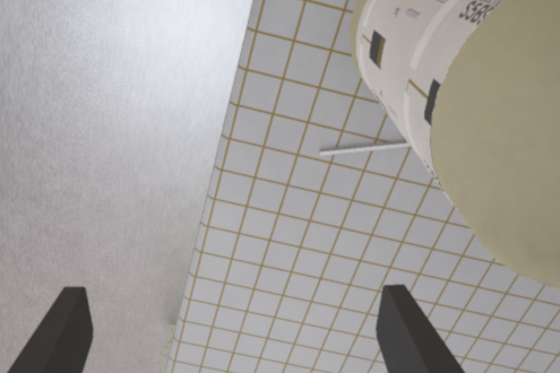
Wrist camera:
Q1. Tell the distance of the fingers tips to the driver bit seen at (x=363, y=147).
A1. ~10.4 centimetres

Q2. Relative to the hand, does the bottle seen at (x=494, y=89) fall on the left or right?
A2. Right

Q3. What's the left-right and up-down distance between where the gripper is pointing and the spot at pixel (x=358, y=58)?
A3. Right by 4.2 centimetres, up by 4.4 centimetres

